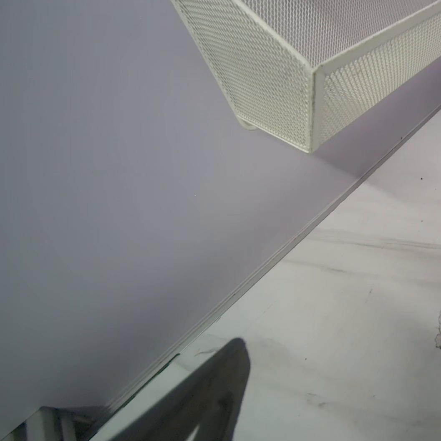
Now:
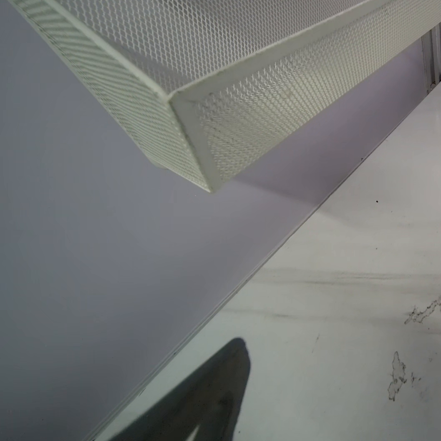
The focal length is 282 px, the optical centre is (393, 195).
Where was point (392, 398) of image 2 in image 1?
[438, 346]
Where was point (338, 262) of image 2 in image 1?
[386, 230]
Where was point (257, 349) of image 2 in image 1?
[315, 296]
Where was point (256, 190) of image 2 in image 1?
[312, 157]
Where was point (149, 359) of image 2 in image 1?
[218, 295]
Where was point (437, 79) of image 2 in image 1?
out of view
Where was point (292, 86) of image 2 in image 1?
[384, 66]
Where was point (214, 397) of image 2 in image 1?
on the gripper
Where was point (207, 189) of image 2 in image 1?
[305, 150]
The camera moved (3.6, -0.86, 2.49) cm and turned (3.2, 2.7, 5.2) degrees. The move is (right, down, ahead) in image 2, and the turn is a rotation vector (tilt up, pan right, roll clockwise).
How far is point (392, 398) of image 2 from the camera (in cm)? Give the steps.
Same point in image 1: (438, 346)
Lens distortion: small, but non-square pixels can throw off triangulation
Estimated depth: about 18.9 cm
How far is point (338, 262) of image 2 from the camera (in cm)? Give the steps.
Same point in image 1: (386, 230)
Lens distortion: small, but non-square pixels can throw off triangulation
Estimated depth: about 27.7 cm
